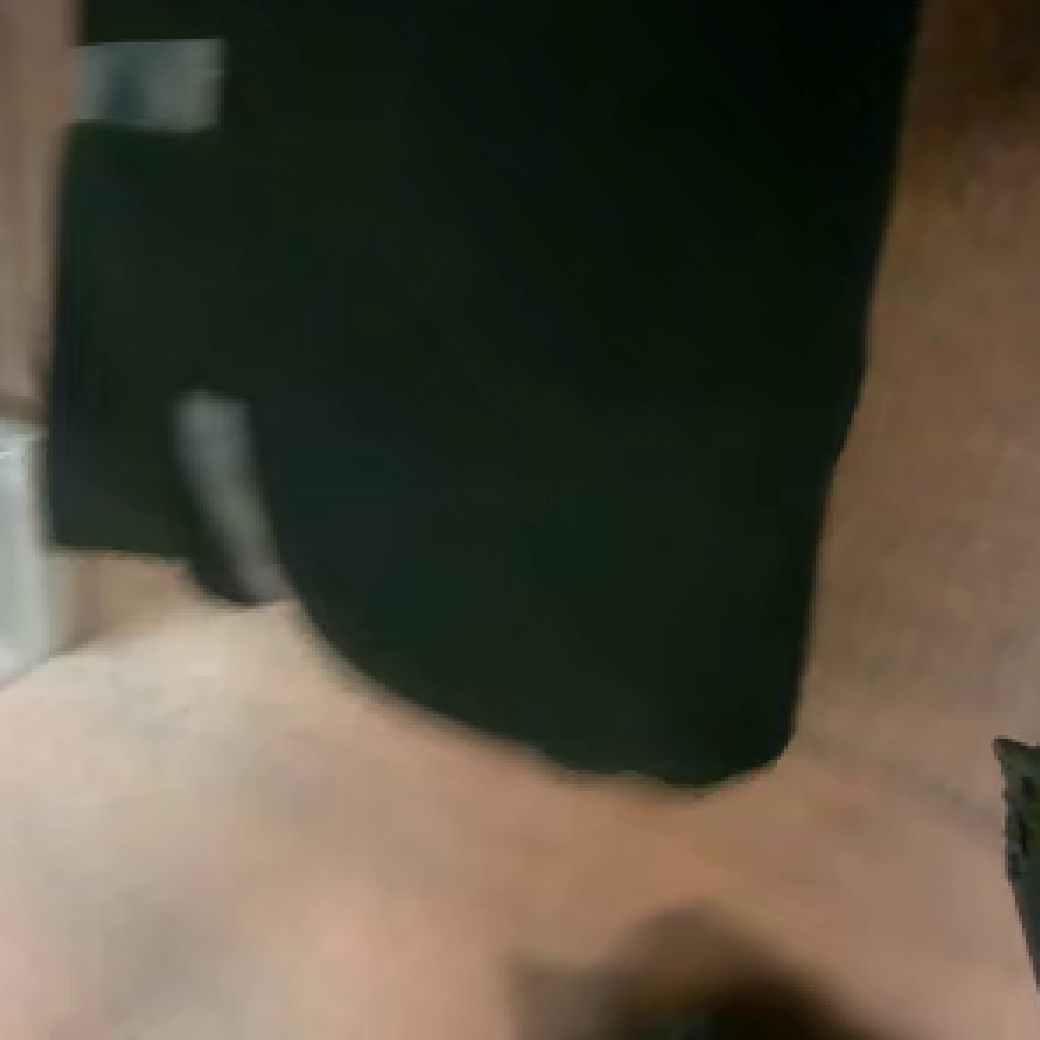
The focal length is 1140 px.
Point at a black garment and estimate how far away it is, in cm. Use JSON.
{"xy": [505, 253], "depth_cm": 14.3}
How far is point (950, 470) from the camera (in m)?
0.163
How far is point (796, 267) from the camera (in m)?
0.137
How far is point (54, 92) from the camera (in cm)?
25.7
